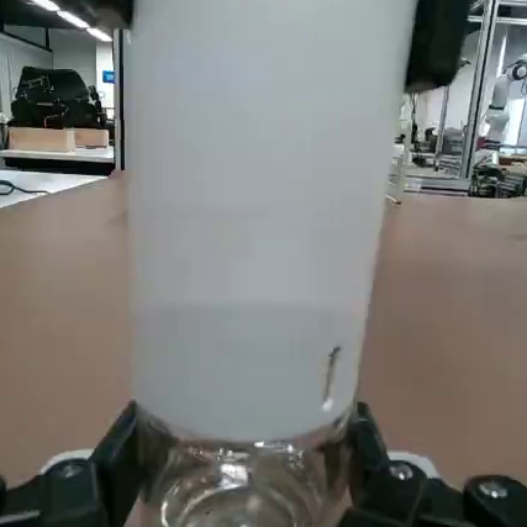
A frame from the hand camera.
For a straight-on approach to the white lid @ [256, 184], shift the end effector zero centimetres right and seven centimetres up.
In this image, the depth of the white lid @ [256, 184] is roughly ten centimetres.
